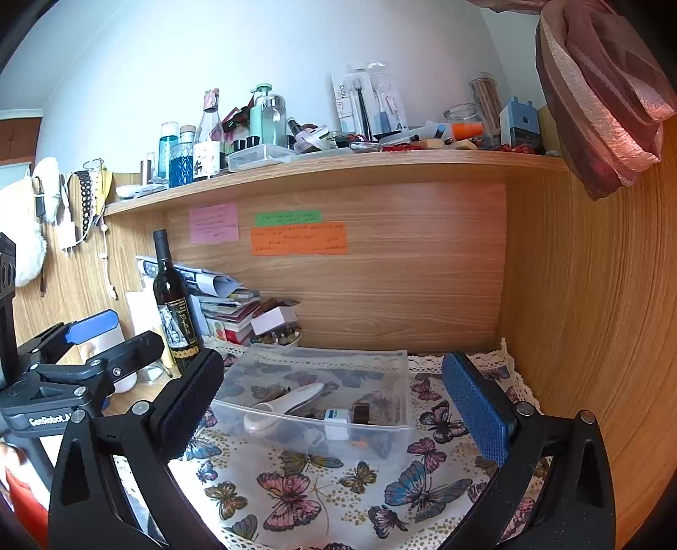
- how much behind point (328, 481) is point (539, 322)
In inches, please. No need to be exact.
- The camera's distance to point (539, 322) is greater than its distance to point (328, 481) by 2 inches.
- how much behind point (153, 339) is point (320, 477)
In inches, please. No need to be exact.
- The camera's distance to point (320, 477) is greater than its distance to point (153, 339) by 4 inches.
- how much behind point (246, 426) is point (234, 392)
In inches, please. No need to be exact.
- The camera's distance to point (234, 392) is greater than its distance to point (246, 426) by 5 inches.
- Need depth of point (264, 315) from the camera. In inches, please. No need to be exact.
- The z-distance from the camera to point (264, 315) is 20 inches.
- How far is point (153, 339) to point (264, 315)? In inches, please. No need to be exact.
- Point (264, 315) lies at a distance from point (153, 339) of about 15 inches.
